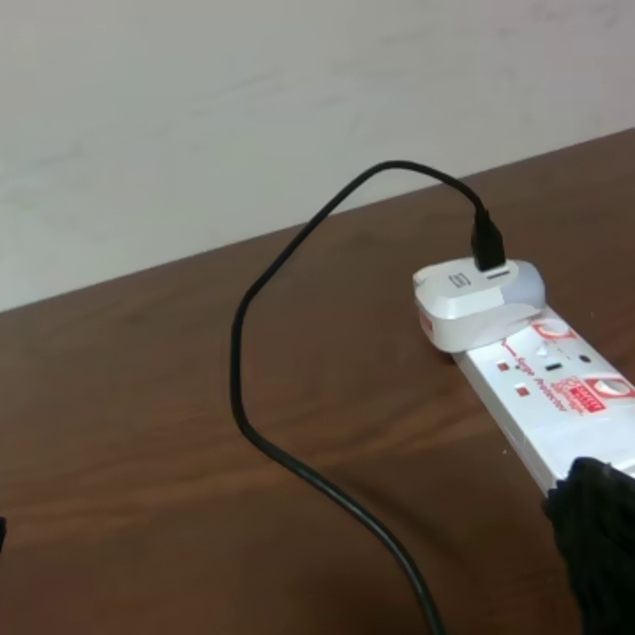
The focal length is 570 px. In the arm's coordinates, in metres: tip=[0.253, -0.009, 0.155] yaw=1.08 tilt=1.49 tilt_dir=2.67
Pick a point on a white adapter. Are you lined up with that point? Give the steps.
White adapter: pixel (570, 411)
Going straight down, the gripper lands: below the image
Gap right in the image ≈ 0.115 m
Gap up in the image ≈ 0.145 m
Image right, in the arm's axes = (cos(yaw), sin(yaw)) = (cos(1.08), sin(1.08)) = (0.471, 0.882)
Image up, in the arm's axes = (-sin(yaw), cos(yaw)) = (-0.882, 0.471)
Move = gap right × image right + gap up × image up = 0.115 × (0.471, 0.882) + 0.145 × (-0.882, 0.471) = (-0.074, 0.170) m
Target = tip + move = (0.253, -0.009) + (-0.074, 0.170) = (0.179, 0.161) m
Distance to move = √((-0.074)² + 0.170²) = 0.185 m
Lined up (within 0.02 m)? 0.185 ≥ 0.02, so no
